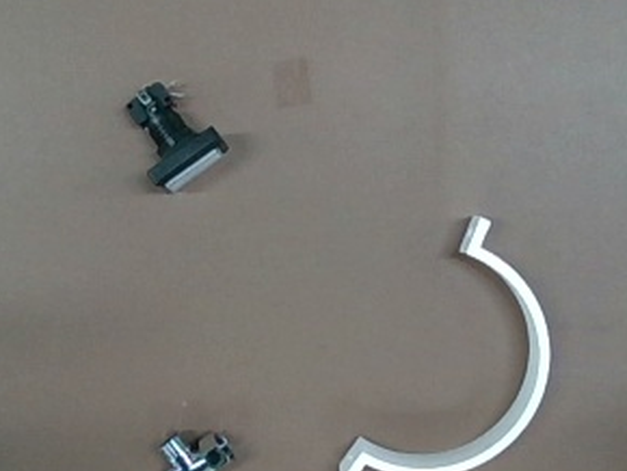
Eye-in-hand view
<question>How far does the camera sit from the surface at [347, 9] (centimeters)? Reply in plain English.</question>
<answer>Depth: 55.1 centimeters.</answer>
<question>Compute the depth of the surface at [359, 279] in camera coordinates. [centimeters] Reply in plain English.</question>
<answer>Its depth is about 56.1 centimeters.</answer>
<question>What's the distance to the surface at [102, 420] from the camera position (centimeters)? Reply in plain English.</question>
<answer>Maybe 56.0 centimeters.</answer>
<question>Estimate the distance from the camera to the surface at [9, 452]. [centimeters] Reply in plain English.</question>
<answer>Estimated at 55.8 centimeters.</answer>
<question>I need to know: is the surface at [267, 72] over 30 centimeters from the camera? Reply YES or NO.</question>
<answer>YES</answer>
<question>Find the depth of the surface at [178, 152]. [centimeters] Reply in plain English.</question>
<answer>Roughly 52.9 centimeters.</answer>
